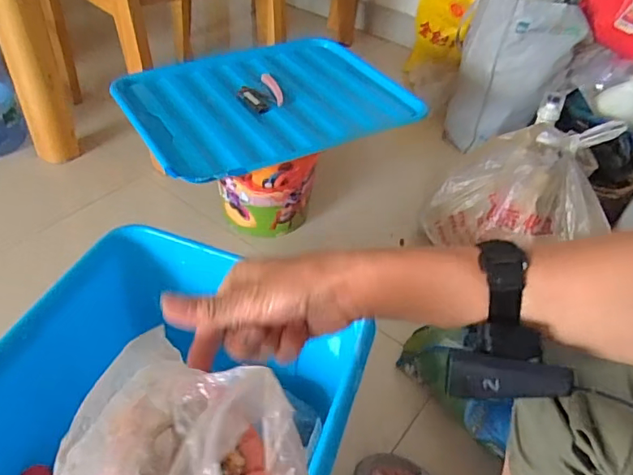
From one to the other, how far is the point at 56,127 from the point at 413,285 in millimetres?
1188

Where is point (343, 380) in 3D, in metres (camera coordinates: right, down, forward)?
(0.029, 0.158, 0.562)

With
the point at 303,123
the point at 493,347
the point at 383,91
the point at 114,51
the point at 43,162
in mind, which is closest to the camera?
the point at 493,347

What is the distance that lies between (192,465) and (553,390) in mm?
207

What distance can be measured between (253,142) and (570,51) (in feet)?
3.130

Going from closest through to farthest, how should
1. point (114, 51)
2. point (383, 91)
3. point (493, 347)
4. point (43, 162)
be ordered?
point (493, 347)
point (383, 91)
point (43, 162)
point (114, 51)

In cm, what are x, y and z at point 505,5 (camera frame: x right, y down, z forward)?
(45.9, -56.8, 125.0)

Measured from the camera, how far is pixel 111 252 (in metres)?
0.678

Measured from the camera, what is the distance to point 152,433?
0.784ft

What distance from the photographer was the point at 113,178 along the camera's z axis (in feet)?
3.937

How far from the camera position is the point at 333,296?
324 millimetres

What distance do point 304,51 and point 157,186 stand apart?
0.465 meters

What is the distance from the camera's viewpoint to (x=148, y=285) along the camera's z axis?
724mm

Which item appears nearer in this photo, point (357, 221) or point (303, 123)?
point (303, 123)

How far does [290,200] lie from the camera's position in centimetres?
105.1

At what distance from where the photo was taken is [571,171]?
0.924 m

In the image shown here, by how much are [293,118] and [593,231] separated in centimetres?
60.6

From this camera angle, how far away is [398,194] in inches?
54.99

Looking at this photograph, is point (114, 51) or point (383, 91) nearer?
point (383, 91)

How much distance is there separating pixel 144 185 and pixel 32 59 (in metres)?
0.361

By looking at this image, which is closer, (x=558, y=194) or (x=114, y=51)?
(x=558, y=194)

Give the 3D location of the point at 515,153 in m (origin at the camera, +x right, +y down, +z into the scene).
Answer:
(0.383, -0.162, 0.992)

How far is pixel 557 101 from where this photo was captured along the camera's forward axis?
112.7 centimetres
